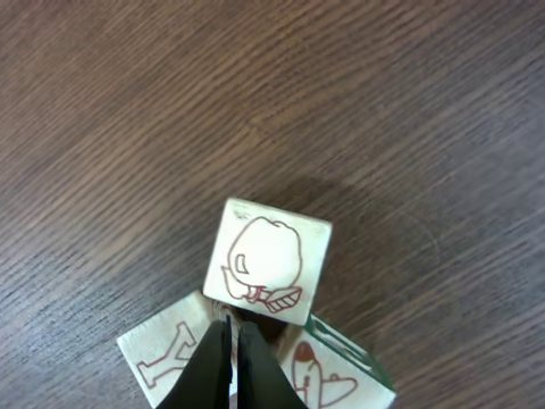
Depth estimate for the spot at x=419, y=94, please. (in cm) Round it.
Its depth is about 13 centimetres.
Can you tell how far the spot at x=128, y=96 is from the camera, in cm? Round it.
14 centimetres.
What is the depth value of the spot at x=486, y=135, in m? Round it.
Its depth is about 0.13 metres.
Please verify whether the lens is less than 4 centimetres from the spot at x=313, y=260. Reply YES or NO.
NO
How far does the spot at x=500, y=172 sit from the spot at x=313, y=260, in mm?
74 millimetres
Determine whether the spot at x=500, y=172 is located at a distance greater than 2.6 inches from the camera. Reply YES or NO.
YES
